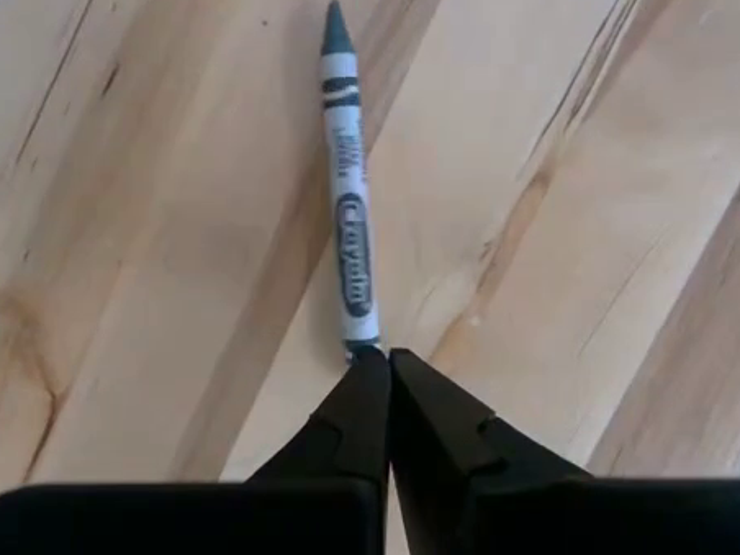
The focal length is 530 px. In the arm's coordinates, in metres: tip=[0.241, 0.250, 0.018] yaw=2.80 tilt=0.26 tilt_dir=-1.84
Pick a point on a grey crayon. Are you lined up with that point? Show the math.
Grey crayon: pixel (346, 231)
Where the gripper would land: (387, 342)
Gap right in the picture ≈ -0.010 m
Gap up in the picture ≈ 0.028 m
Picture right, in the arm's axes = (cos(yaw), sin(yaw)) = (cos(2.80), sin(2.80)) = (-0.942, 0.335)
Picture up, in the arm's axes = (-sin(yaw), cos(yaw)) = (-0.335, -0.942)
Move = gap right × picture right + gap up × picture up = -0.010 × (-0.942, 0.335) + 0.028 × (-0.335, -0.942) = (0.000, -0.030) m
Goal = tip + move = (0.241, 0.250) + (0.000, -0.030) = (0.241, 0.220) m
Length of the move = √(0.000² + (-0.030)²) = 0.030 m
Lined up (within 0.02 m)? 0.030 ≥ 0.02, so no
